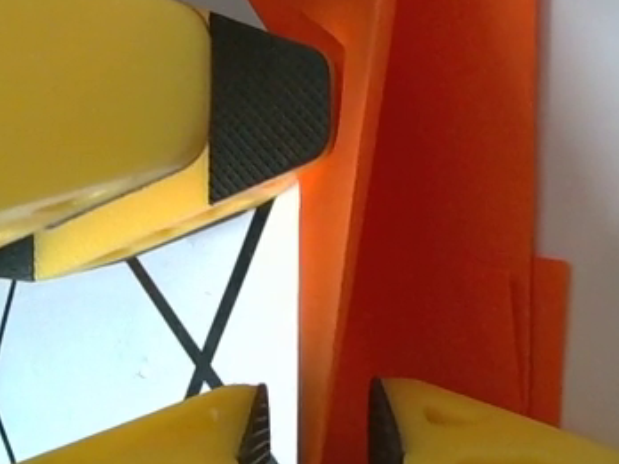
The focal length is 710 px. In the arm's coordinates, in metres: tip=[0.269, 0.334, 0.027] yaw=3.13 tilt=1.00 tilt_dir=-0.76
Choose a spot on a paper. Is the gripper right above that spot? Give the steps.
Paper: pixel (449, 80)
Where the gripper would land: (379, 405)
Error right in the picture ~ 0.015 m
Error up in the picture ~ 0.045 m
Picture right, in the arm's axes = (cos(yaw), sin(yaw)) = (cos(3.13), sin(3.13)) = (-1.000, 0.012)
Picture up, in the arm's axes = (-sin(yaw), cos(yaw)) = (-0.012, -1.000)
Move = error right * picture right + error up * picture up = 0.015 * (-1.000, 0.012) + 0.045 * (-0.012, -1.000) = (-0.016, -0.045) m
Goal = tip + move = (0.269, 0.334) + (-0.016, -0.045) = (0.253, 0.289) m
Length of the move = sqrt((-0.016)**2 + (-0.045)**2) = 0.048 m
Lined up (within 0.02 m)? 0.048 >= 0.02, so no
